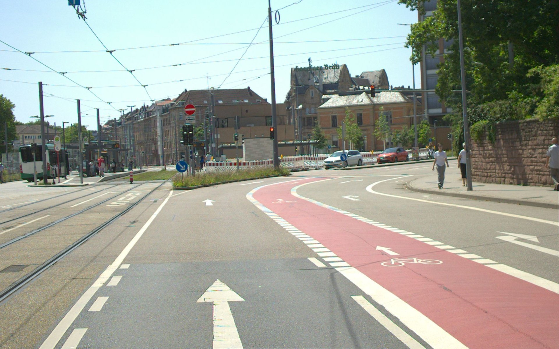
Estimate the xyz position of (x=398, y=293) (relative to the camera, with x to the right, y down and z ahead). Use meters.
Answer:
(1.27, 1.28, 10.51)

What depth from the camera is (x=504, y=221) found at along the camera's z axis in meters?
21.0

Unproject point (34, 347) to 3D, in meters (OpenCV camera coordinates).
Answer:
(-1.95, 1.41, 8.01)

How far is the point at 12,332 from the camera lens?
8756mm

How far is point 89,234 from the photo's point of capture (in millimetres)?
20674

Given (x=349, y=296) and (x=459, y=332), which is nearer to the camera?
(x=459, y=332)

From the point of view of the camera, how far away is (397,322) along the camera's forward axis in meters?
8.83

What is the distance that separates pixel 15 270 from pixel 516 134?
88.6 feet

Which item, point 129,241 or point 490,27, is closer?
point 129,241

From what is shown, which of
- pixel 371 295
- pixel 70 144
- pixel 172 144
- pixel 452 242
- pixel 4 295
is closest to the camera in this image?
pixel 371 295

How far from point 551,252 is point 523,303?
4763 millimetres

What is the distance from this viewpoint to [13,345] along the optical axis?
8148 mm

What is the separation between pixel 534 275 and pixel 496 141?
29273 mm

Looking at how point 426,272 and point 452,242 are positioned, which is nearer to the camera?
point 426,272

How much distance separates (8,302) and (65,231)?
10.9 meters

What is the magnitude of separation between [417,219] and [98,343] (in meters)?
14.9

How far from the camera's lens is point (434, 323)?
28.8ft

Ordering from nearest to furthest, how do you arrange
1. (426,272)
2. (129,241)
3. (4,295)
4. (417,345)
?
(417,345) < (4,295) < (426,272) < (129,241)

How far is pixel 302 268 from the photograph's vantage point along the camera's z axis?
523 inches

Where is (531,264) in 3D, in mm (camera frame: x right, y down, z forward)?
(3291, 1205, 12913)

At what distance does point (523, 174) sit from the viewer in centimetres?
3723

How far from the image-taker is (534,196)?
1155 inches

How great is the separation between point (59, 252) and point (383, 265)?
235 inches
